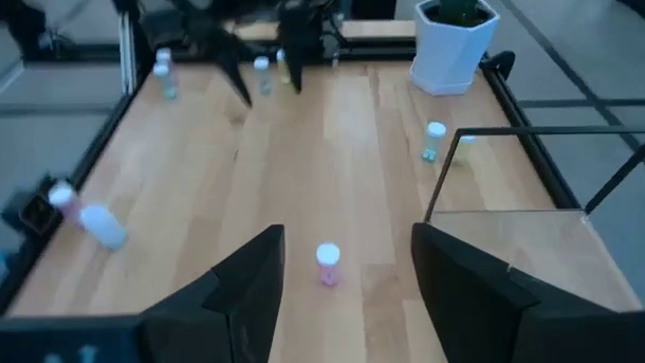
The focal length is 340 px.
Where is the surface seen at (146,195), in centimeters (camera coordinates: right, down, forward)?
(-26.8, 2.1, 52.3)

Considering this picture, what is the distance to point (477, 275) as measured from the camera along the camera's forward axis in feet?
0.248

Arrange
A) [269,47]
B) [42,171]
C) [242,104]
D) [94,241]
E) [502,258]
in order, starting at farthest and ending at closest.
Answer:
[42,171], [269,47], [242,104], [94,241], [502,258]

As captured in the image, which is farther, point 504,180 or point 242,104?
point 242,104

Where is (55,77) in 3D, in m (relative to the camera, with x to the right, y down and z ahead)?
(-1.770, -0.687, 2.267)

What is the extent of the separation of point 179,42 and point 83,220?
0.263 metres

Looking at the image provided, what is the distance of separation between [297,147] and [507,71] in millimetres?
481

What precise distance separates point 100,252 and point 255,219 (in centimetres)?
20.9

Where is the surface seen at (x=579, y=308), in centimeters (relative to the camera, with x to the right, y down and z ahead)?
(4.6, 2.2, 6.0)

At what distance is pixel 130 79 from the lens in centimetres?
69.8

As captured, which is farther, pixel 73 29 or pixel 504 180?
pixel 73 29

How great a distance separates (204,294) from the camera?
0.063m

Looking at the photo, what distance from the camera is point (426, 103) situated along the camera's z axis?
65.8 cm

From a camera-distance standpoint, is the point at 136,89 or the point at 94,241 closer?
the point at 94,241

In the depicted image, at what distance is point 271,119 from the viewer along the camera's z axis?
0.636 metres

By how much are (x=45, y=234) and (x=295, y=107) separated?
1.424ft

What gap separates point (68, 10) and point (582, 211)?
3.500 ft

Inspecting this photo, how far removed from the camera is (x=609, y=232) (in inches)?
56.11

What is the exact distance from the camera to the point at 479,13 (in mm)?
608

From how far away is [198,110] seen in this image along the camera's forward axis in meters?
0.657

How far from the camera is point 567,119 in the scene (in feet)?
6.286

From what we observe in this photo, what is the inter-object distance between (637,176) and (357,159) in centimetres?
177.9

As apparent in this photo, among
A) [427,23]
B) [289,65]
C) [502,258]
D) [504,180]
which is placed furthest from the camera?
[427,23]
